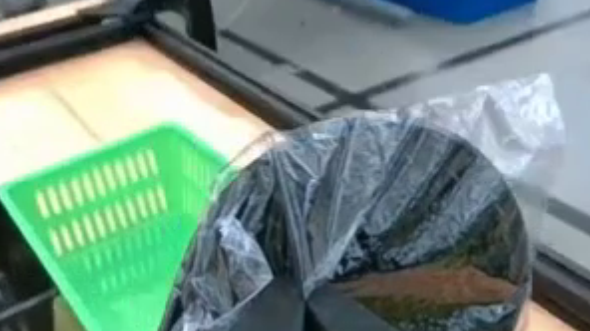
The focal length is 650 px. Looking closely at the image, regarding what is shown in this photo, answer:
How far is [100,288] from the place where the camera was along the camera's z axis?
0.348 meters

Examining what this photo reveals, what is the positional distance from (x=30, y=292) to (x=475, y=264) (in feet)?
0.952

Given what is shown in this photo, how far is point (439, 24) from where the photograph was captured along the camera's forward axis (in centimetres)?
310.5

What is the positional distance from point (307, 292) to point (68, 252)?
0.304 m

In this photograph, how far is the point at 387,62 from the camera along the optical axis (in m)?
2.786

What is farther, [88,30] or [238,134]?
[88,30]

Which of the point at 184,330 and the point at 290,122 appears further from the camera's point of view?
the point at 290,122

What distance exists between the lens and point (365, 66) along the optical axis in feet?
9.048

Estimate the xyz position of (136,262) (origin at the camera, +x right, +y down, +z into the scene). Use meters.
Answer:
(-0.093, 0.057, 0.367)

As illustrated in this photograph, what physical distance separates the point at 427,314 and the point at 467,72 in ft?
8.653

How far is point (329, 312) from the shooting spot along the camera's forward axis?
8.7 centimetres

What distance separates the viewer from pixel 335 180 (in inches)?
4.25

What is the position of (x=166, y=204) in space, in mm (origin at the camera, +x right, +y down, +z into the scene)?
(-81, 25, 398)

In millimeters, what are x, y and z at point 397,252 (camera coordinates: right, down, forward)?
(16, 14, 108)

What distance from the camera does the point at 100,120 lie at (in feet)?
1.729

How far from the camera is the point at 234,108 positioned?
53.6cm

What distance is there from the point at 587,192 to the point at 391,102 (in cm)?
77.2

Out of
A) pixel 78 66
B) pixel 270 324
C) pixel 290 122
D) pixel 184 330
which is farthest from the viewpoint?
pixel 78 66

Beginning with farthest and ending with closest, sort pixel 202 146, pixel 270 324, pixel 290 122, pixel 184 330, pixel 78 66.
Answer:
1. pixel 78 66
2. pixel 290 122
3. pixel 202 146
4. pixel 184 330
5. pixel 270 324

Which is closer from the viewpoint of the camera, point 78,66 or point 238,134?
point 238,134

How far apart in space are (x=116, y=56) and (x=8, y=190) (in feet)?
1.090

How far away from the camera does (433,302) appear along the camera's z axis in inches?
4.29
